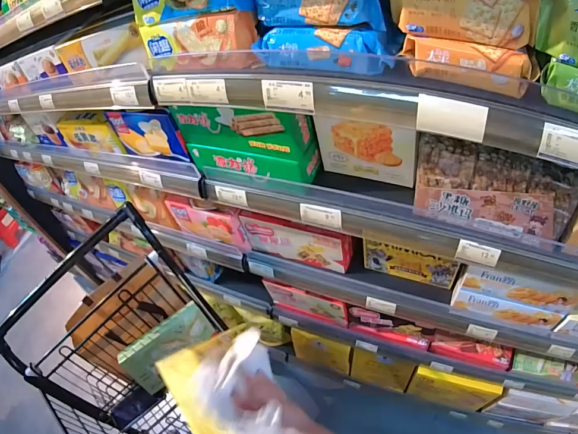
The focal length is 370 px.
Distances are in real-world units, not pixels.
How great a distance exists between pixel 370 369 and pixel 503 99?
1116 mm

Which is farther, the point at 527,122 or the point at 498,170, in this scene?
the point at 498,170

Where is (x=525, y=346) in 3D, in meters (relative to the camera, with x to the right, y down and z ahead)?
(0.546, 0.288, 0.672)

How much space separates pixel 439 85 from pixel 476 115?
5.0 cm

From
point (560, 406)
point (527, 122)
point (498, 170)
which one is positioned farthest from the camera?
point (560, 406)

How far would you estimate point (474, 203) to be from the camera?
0.453 meters

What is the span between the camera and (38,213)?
163.3cm

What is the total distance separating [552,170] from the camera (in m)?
0.375

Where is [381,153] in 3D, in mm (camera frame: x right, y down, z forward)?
(138, -94, 526)

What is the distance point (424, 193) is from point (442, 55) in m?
0.220

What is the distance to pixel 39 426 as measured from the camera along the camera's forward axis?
1611 millimetres

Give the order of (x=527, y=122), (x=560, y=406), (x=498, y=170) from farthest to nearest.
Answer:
(x=560, y=406) > (x=498, y=170) > (x=527, y=122)

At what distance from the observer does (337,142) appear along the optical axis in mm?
546

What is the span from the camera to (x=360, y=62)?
0.356 m

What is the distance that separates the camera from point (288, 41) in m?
0.378

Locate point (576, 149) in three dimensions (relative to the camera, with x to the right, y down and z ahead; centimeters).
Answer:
(29.6, -7.1, 28.4)

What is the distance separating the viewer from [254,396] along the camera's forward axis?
0.990 feet

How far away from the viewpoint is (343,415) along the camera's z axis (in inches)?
58.31

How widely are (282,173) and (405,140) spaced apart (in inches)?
7.88

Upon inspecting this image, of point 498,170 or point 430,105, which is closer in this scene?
point 430,105

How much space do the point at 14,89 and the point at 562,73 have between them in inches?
43.53

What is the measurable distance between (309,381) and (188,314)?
0.820 metres
